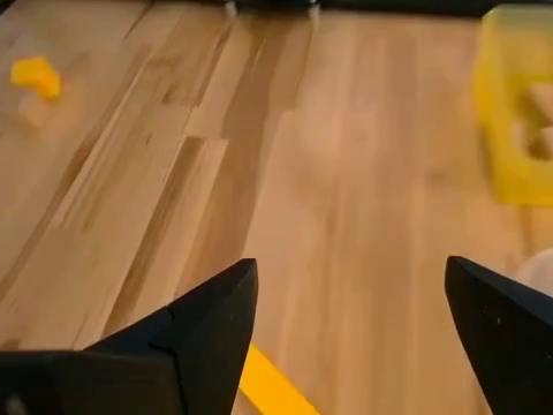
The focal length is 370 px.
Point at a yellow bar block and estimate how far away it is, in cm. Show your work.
Position in the image: (35, 75)
Edges: (32, 87), (45, 59)
Apparent size = sqrt((45 - 32)^2 + (87 - 59)^2) = 31 px
True size: about 3.3 cm
Distance = focal length * true size / apparent size = 370 * 3.3 / 31 = 39.4 cm
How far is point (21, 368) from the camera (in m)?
0.036
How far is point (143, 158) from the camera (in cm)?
35.6
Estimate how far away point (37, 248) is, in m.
0.309
